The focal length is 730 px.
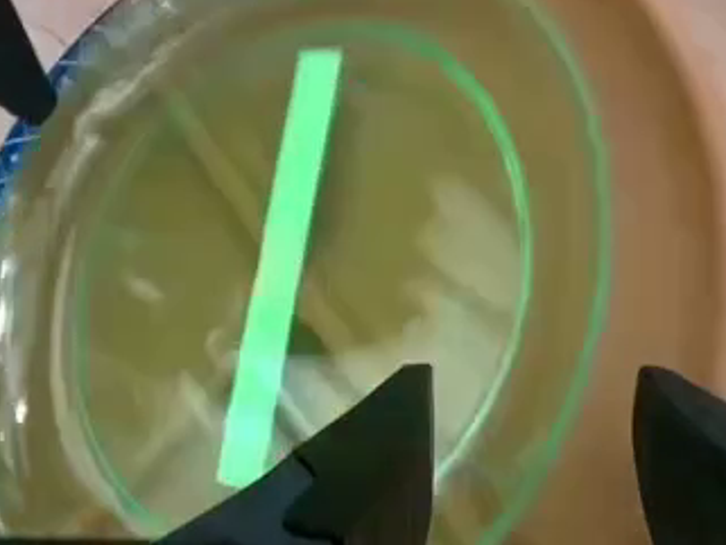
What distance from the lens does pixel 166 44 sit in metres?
0.208

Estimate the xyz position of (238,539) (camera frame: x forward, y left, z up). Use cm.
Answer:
(5.9, 1.0, -2.1)

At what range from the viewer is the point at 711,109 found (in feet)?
0.519

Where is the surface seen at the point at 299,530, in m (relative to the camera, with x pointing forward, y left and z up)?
(0.061, 0.005, -0.021)

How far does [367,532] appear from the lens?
6.6cm

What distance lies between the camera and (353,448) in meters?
0.077

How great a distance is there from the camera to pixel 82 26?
0.958ft

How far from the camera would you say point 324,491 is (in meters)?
0.068

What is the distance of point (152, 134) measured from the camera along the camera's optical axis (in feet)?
0.699

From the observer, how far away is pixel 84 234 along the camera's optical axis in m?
0.215

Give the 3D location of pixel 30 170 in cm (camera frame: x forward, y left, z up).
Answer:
(21.0, 8.9, 2.8)

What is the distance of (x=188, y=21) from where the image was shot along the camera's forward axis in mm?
206
